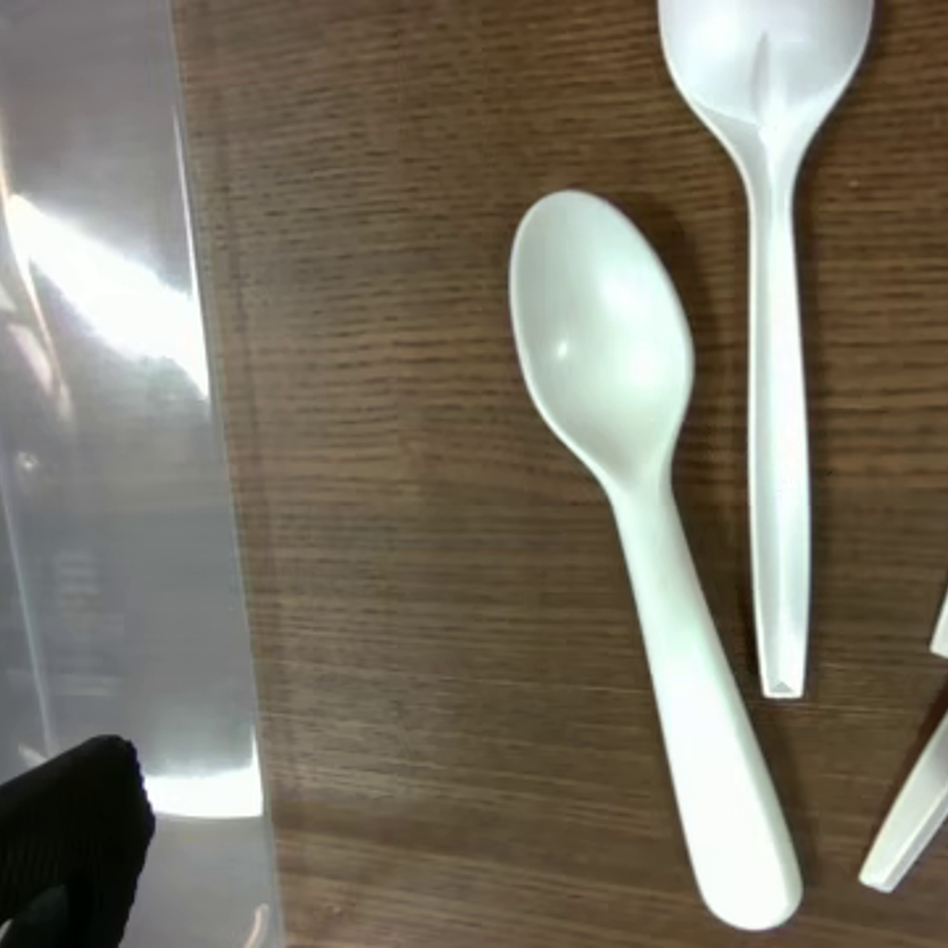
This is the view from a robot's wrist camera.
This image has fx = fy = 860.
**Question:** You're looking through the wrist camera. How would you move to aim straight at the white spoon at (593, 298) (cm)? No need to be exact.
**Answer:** 1 cm to the right; 3 cm up

